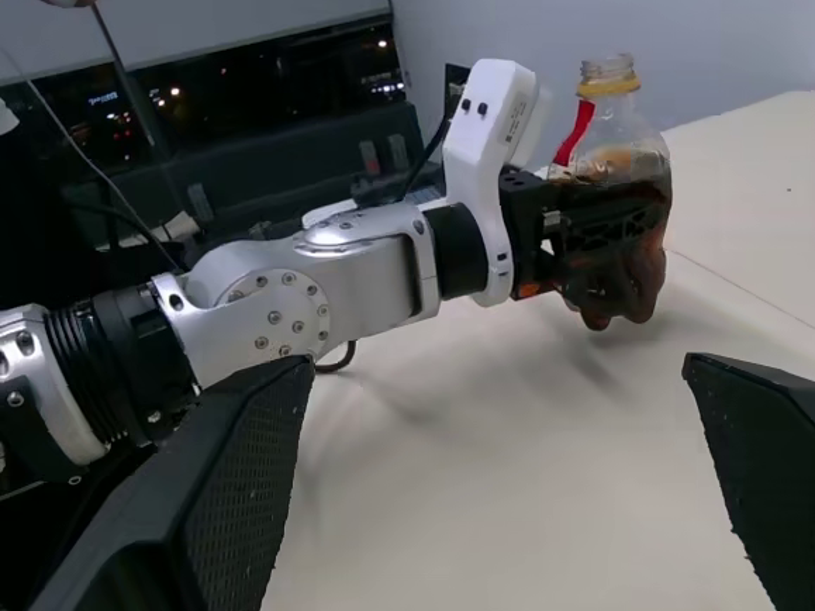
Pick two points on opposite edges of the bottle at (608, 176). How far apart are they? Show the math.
Real span ≈ 14.1 cm
Opposite edges: (597, 61), (623, 316)
Span in the image = √((623 - 597)² + (316 - 61)²) = 256 px
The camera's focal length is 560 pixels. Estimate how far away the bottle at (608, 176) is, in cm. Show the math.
Depth = focal length × real span / span in the image = 560 × 14.1 / 256 = 30.8 cm
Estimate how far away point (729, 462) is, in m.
0.090
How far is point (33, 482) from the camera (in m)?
0.214
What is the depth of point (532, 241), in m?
0.285
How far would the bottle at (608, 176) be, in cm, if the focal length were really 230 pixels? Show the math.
Depth = focal length × real span / span in the image = 230 × 14.1 / 256 = 12.7 cm
